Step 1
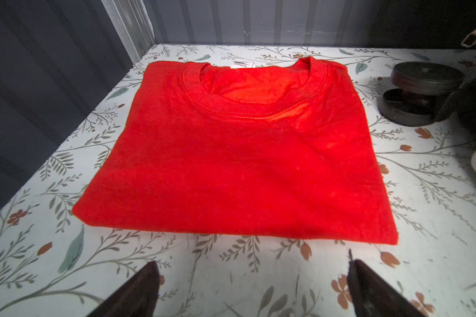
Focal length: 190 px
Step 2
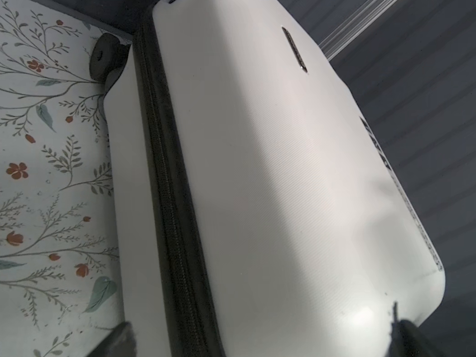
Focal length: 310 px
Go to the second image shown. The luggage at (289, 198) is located 9.8 centimetres from the end effector's fingertips.
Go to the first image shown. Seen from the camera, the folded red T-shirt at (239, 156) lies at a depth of 16.6 centimetres.
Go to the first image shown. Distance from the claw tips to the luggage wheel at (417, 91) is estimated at 21.1 centimetres.
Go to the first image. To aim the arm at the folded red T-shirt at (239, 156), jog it 1.0 centimetres to the left and 1.7 centimetres up.
